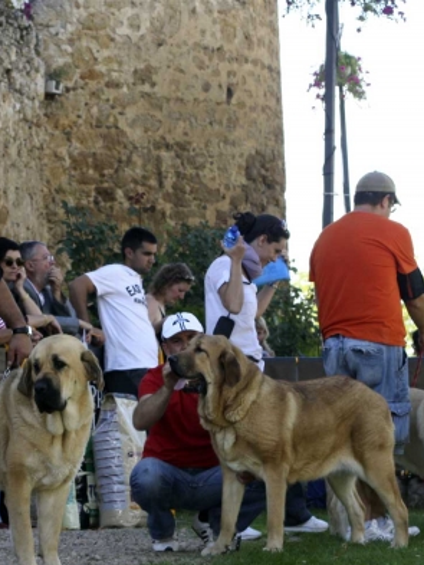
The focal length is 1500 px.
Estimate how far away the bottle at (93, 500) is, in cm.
1037.5
